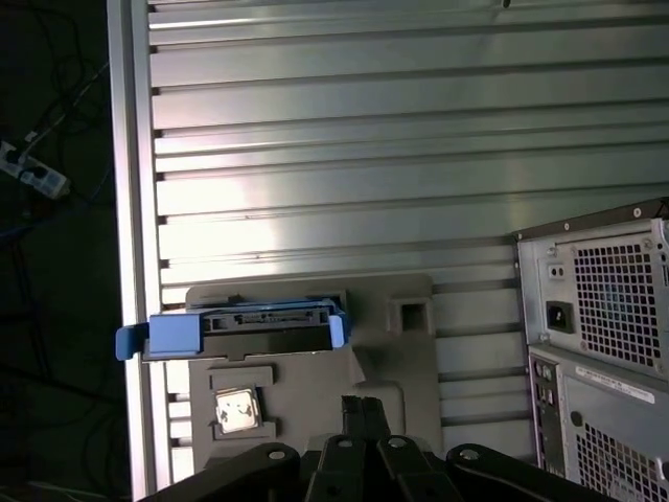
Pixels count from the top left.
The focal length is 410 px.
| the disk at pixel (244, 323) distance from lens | 217 millimeters. |
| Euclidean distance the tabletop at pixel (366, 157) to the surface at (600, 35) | 254 millimeters. |
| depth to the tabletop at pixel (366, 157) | 379 millimeters. |
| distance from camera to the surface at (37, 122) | 1195 millimeters. |
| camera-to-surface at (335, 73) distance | 382 millimeters. |
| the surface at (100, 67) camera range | 1210 millimeters. |
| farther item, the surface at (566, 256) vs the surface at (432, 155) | The surface at (432, 155). |
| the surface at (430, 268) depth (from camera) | 376 millimeters. |
